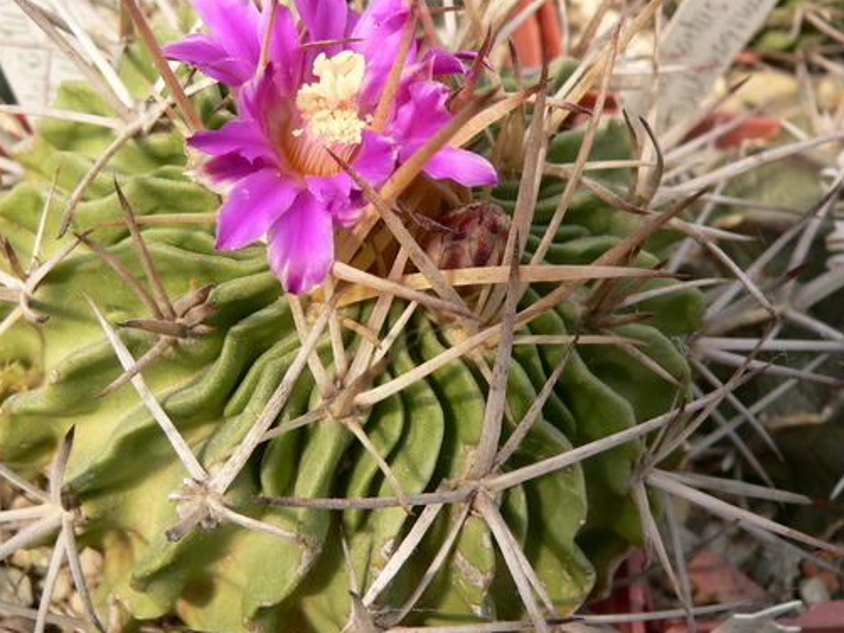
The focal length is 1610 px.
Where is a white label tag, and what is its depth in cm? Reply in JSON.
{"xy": [7, 17], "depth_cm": 20.2}
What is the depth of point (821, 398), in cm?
20.7
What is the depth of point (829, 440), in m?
0.208
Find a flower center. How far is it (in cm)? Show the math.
Location: (329, 115)
Opposite edges: (312, 175), (346, 51)
Span in pixels = sqrt((346 - 312)^2 + (175 - 51)^2) = 129 px
Real span ≈ 1.1 cm
Depth = focal length * real span / span in pixels = 1610 * 1.1 / 129 = 13.7 cm
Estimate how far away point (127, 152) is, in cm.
16.2
